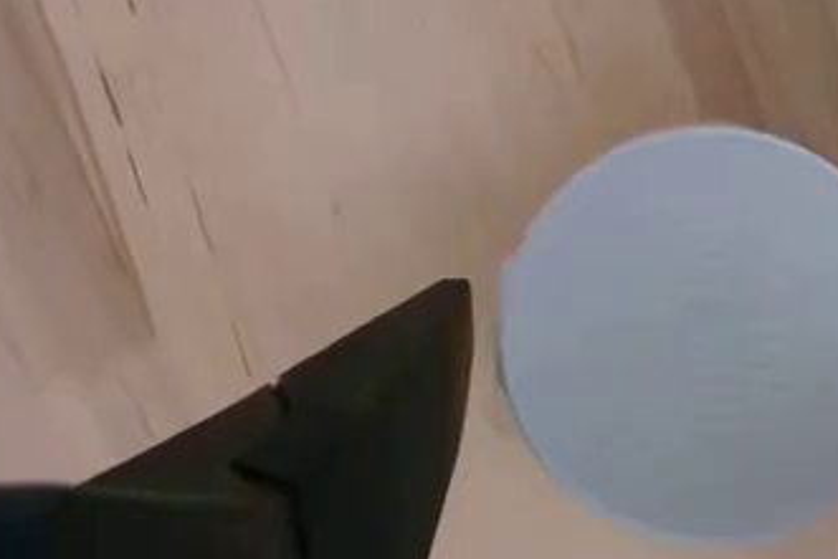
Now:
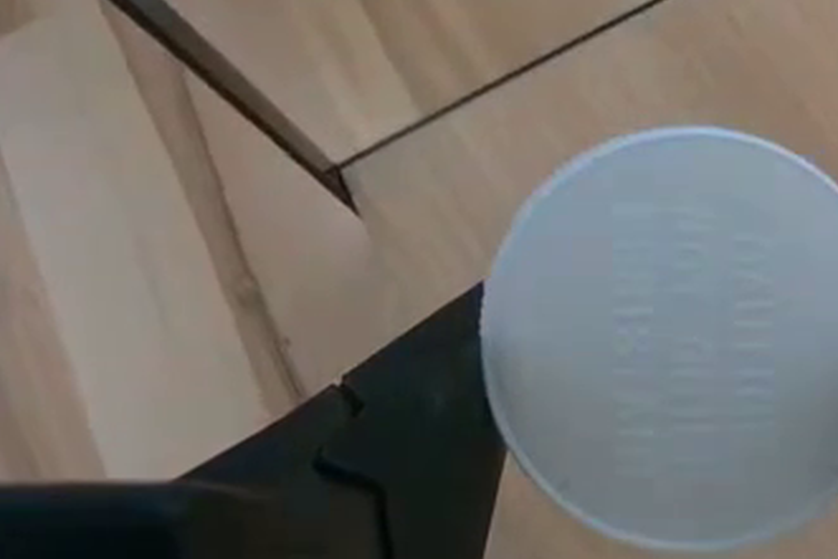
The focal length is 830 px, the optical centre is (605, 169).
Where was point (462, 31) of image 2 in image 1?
out of view
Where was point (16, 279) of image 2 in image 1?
out of view
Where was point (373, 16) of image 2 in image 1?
out of view
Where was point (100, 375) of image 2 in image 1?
out of view
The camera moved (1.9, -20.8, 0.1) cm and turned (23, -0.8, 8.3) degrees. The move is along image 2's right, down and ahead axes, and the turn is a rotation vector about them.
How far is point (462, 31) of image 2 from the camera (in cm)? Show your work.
In image 1: out of view, so can't triangulate
Estimated depth ≈ 24.5 cm
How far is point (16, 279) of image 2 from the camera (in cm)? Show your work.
In image 1: out of view, so can't triangulate
Estimated depth ≈ 22.7 cm
